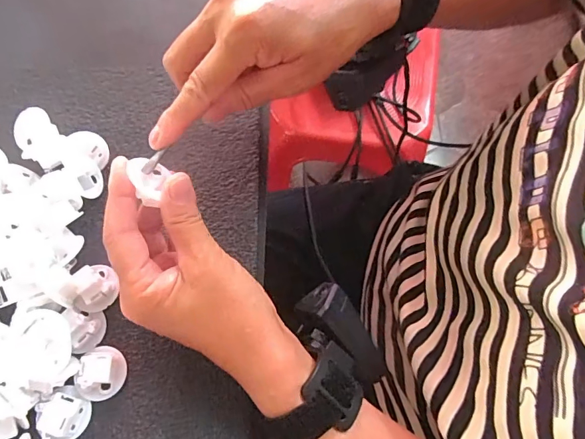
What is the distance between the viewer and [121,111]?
0.335 meters

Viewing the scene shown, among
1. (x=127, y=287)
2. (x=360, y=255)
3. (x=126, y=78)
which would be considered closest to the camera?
(x=127, y=287)

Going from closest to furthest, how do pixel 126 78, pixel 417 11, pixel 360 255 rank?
pixel 417 11 < pixel 126 78 < pixel 360 255

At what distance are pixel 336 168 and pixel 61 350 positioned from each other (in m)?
0.540

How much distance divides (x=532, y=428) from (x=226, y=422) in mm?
164

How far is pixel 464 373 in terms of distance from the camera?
258 mm

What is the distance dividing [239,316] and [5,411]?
0.149 meters

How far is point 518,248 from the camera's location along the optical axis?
25.0cm

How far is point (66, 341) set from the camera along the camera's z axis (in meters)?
0.259

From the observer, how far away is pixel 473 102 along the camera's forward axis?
1.233 m

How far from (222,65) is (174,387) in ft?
0.647

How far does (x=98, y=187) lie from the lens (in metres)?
0.308

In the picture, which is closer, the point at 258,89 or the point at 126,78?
the point at 258,89

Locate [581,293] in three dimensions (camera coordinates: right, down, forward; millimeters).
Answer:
(133, 35, 206)

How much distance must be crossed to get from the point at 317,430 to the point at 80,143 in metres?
0.251

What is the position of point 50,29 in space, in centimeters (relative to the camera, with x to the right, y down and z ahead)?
(-26.8, -21.0, 45.8)

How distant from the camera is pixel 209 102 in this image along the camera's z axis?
0.239 m

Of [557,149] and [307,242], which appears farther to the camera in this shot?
[307,242]

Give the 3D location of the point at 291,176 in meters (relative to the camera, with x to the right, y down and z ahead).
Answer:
(-0.003, -0.073, 0.726)

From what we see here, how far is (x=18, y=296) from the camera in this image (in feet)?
0.818

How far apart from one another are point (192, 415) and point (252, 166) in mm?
179

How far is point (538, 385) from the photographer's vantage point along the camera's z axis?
0.681ft
